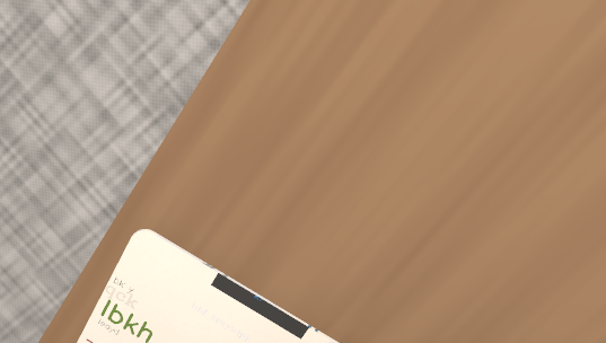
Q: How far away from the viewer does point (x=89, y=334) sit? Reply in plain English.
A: Looking through the camera, point (x=89, y=334) is about 5.3in away.
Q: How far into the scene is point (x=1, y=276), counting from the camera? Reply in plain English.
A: The camera is separated from point (x=1, y=276) by 5.4in.
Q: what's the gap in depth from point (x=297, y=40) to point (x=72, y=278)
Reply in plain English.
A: With point (x=297, y=40) set to zero depth, point (x=72, y=278) sits at 0.9in.
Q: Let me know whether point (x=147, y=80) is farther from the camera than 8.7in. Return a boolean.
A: false
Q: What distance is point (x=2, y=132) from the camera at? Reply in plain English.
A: The camera sees point (x=2, y=132) at a depth of 4.9in.
